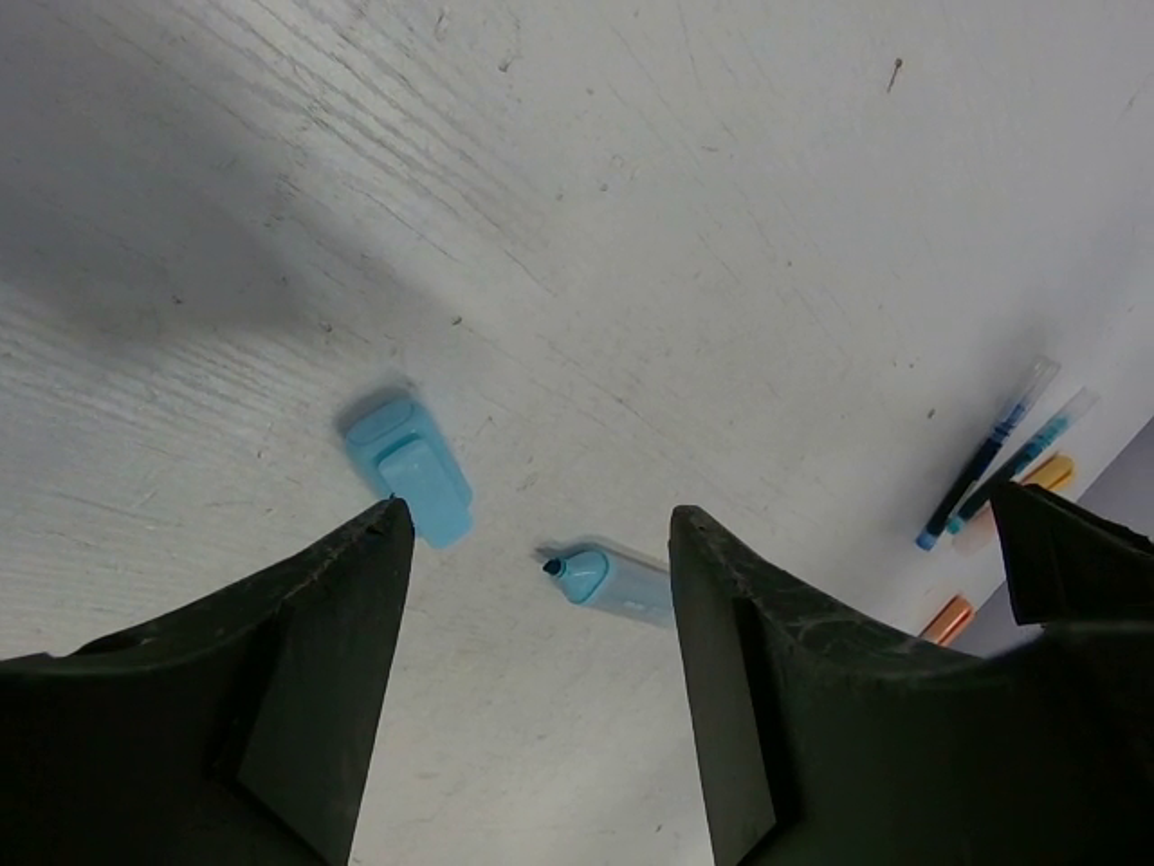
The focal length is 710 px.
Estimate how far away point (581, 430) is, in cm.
23.9
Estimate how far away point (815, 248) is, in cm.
25.3
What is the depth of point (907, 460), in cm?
39.5
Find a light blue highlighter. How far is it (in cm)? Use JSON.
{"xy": [399, 450], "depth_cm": 18.3}
